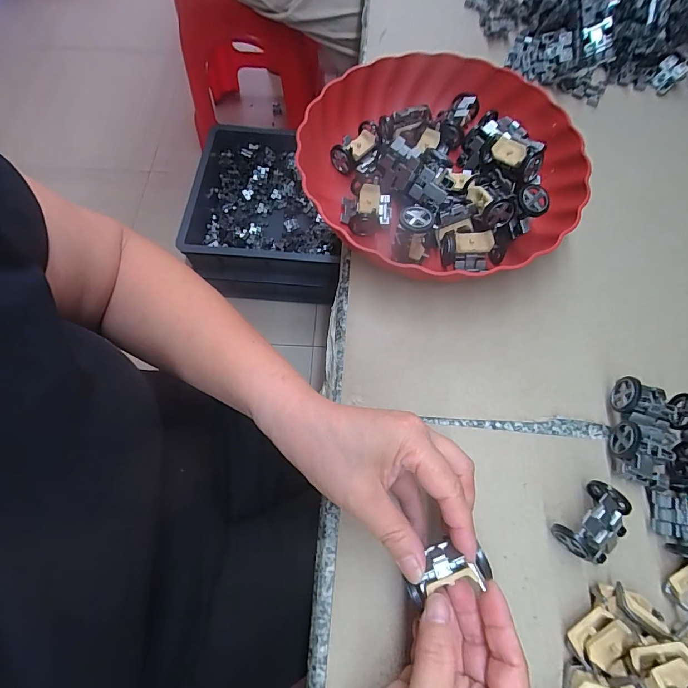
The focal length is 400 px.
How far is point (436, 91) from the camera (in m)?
0.340
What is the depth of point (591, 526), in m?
0.249
